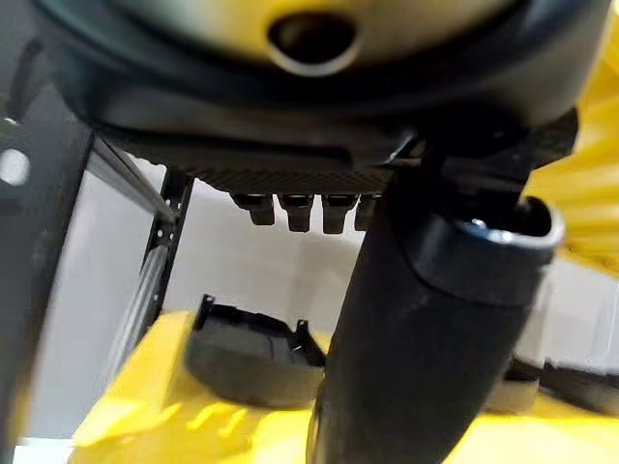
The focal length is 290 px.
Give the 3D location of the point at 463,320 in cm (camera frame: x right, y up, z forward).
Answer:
(2.9, -1.6, 6.1)

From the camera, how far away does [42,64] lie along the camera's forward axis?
0.114 m

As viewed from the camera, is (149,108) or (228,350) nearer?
(149,108)

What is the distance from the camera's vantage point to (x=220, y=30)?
4.3cm

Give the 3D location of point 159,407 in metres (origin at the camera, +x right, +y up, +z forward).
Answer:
(-0.081, -0.081, 0.143)

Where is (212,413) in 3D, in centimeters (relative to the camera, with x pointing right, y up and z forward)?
(-5.7, -8.8, 15.0)

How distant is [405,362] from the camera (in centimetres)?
6.7

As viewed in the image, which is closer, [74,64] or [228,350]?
[74,64]

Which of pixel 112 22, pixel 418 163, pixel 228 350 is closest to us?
pixel 112 22

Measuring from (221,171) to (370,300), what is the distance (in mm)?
49

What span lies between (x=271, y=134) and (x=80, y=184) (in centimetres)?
11.9

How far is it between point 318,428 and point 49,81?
0.167m

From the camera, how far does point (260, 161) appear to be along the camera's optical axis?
64mm

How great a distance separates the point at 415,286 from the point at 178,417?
0.141 metres

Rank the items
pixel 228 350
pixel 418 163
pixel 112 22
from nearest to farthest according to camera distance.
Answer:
1. pixel 112 22
2. pixel 418 163
3. pixel 228 350

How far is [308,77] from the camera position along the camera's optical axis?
48 mm

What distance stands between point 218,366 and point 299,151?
0.163 m

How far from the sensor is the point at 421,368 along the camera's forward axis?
6.6 centimetres

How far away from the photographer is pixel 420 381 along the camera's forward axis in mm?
67

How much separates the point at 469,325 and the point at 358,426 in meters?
0.040

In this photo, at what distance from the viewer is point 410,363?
6.6cm

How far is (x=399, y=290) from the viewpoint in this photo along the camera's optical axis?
0.208 ft
